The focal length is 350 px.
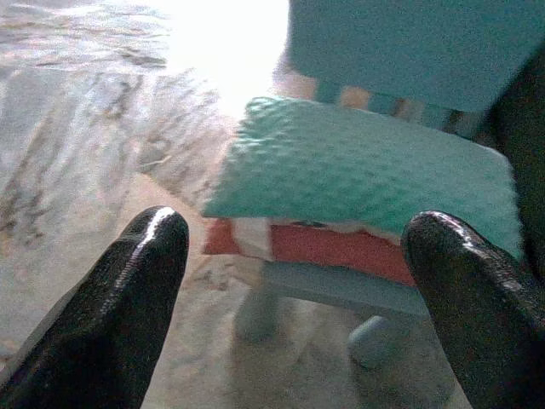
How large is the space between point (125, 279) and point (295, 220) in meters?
0.40

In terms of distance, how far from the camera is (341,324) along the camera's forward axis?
2.672ft

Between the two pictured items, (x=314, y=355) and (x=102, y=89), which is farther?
(x=102, y=89)

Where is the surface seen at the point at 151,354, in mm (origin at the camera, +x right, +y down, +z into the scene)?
(-28, 34, 78)

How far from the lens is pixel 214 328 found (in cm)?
78.0

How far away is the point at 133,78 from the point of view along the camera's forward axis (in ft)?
4.14

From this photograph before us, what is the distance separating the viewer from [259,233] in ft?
1.52

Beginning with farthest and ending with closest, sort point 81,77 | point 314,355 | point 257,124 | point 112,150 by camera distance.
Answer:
point 81,77, point 112,150, point 314,355, point 257,124

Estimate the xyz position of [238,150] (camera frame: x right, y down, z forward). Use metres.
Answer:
(-0.052, -0.077, 0.490)

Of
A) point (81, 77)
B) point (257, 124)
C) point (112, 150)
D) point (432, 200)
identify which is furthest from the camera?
point (81, 77)

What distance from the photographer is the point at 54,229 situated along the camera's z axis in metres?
0.88

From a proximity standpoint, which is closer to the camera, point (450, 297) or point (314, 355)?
point (450, 297)

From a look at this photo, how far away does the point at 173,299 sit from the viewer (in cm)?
9.6

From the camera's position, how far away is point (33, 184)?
956 mm

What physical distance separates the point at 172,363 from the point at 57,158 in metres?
0.69

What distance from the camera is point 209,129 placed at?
3.759ft

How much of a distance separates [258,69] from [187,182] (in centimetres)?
62.4

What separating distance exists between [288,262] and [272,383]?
1.104 ft

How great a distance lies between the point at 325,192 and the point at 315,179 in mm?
21

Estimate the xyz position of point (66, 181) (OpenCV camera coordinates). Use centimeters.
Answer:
(-58.2, -6.6, 96.9)

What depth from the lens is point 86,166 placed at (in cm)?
100.7

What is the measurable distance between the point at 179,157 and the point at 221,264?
0.39 m

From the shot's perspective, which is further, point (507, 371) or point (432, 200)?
point (432, 200)
